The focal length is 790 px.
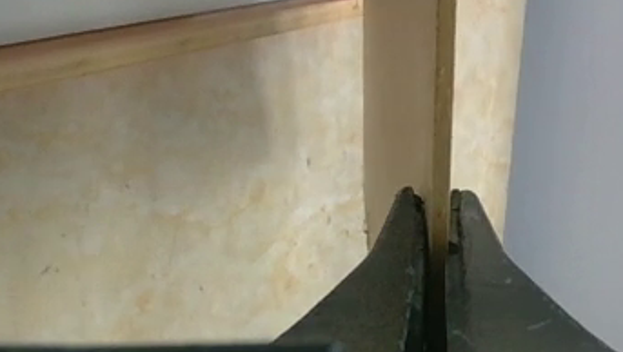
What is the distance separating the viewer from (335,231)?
0.65m

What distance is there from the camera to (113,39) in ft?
1.47

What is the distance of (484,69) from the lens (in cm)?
82.9

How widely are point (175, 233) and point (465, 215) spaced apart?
15.91 inches

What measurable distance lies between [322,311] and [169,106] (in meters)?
0.42

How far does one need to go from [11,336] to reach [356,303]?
1.261 ft

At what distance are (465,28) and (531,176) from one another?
256mm

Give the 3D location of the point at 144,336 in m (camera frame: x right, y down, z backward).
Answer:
(-0.097, 0.096, -0.507)

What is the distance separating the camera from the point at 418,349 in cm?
7.8

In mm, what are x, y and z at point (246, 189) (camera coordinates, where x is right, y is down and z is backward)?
(-42, 8, -562)

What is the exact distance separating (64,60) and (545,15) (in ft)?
2.25

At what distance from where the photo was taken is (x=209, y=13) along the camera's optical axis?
1.696 feet

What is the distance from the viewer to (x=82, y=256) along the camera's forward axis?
0.47 metres

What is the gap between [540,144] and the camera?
94.7cm

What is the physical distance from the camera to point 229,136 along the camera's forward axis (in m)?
0.54

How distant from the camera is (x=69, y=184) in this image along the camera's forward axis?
454 millimetres

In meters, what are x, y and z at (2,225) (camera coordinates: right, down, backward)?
(-0.151, 0.023, -0.427)
